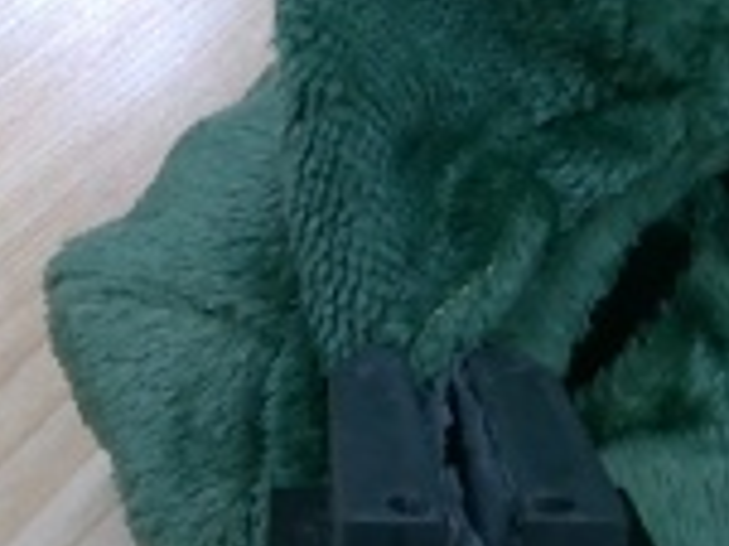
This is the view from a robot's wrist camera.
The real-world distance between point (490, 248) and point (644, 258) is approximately 41 millimeters.
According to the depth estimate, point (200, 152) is 118 millimeters from the camera.
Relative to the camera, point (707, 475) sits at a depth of 106 millimeters.
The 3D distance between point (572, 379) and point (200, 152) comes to 50 millimeters.
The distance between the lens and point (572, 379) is 122 millimeters.
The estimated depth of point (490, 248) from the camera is 105 millimeters.
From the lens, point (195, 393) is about 99 millimeters away.
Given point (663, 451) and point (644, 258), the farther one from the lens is point (644, 258).
